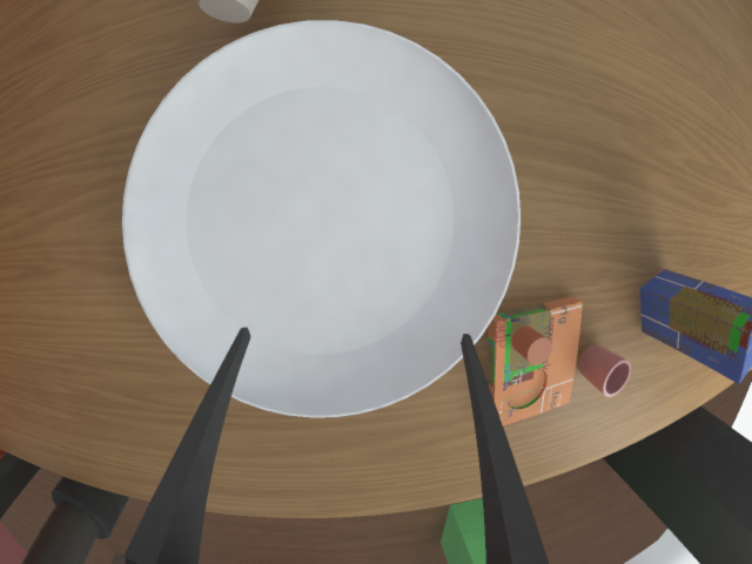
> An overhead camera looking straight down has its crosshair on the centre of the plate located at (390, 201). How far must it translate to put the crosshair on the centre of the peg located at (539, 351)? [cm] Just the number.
15.3
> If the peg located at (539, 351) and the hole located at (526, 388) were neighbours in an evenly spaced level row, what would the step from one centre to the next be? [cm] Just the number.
4.4
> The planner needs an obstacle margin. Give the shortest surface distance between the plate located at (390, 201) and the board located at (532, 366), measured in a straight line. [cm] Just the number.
1.5
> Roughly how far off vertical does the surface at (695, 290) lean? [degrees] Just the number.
0
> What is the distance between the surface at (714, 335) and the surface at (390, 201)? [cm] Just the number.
26.2
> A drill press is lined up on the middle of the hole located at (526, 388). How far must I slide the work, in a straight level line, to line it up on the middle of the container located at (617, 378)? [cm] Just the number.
7.6
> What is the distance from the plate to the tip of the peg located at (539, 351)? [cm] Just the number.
2.1
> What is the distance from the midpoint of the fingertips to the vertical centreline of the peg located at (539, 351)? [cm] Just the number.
12.2
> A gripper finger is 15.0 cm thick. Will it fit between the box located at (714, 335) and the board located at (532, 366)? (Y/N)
N
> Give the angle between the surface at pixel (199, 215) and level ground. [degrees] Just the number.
0
